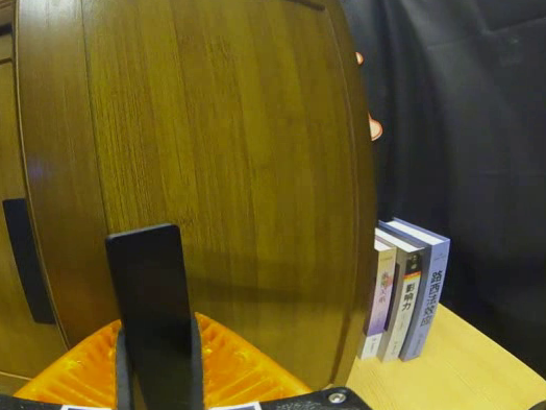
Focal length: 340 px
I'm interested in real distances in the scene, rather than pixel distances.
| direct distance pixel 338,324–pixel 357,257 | 85 mm |
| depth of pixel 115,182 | 155 mm |
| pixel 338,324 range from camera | 340 mm |
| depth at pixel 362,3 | 914 mm |
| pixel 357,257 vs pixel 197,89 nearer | pixel 197,89 |
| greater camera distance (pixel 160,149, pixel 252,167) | pixel 252,167 |
